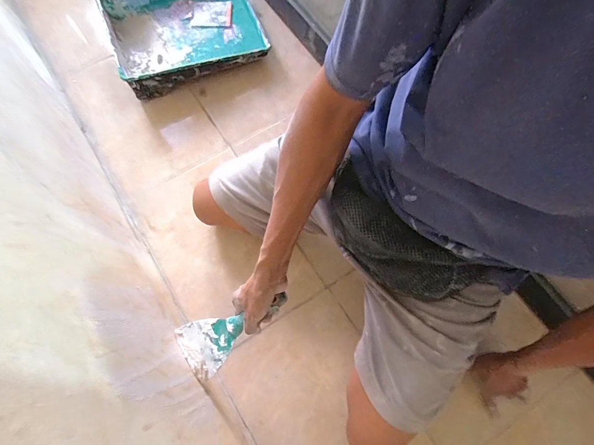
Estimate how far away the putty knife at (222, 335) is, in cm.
48.7
